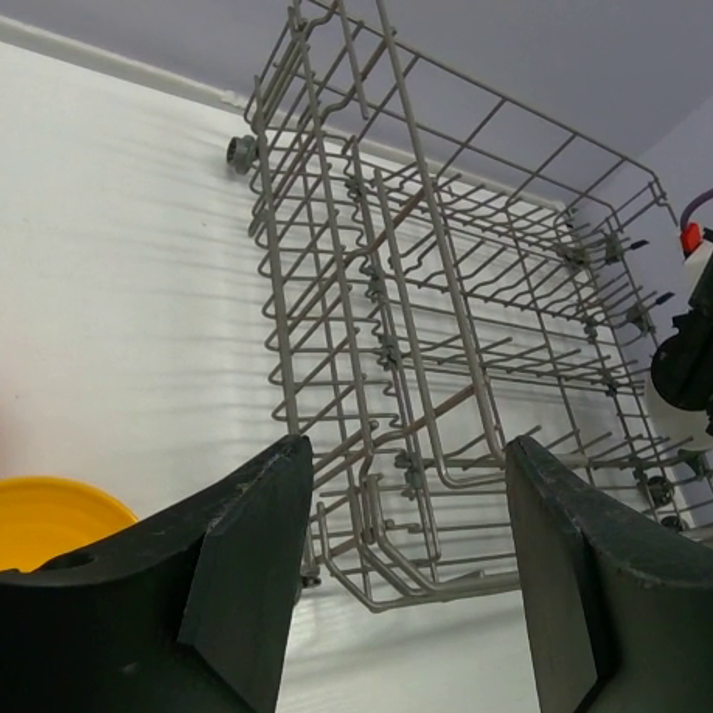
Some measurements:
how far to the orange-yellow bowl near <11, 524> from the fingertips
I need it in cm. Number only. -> 27.1
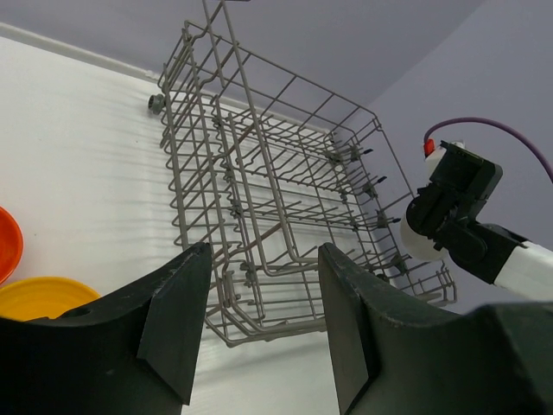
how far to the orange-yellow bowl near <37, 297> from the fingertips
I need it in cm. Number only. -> 29.0
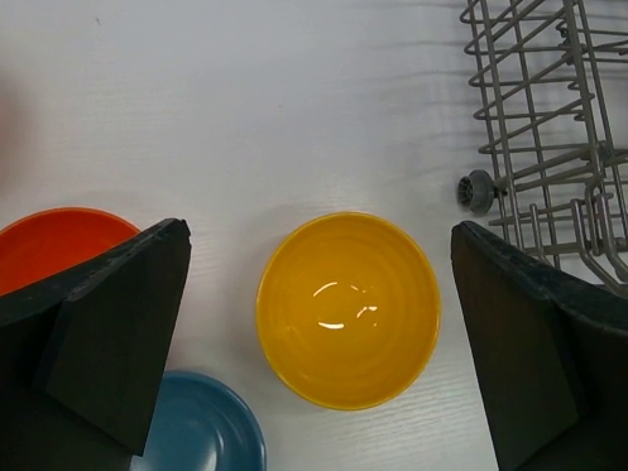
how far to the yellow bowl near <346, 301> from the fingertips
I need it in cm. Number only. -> 21.2
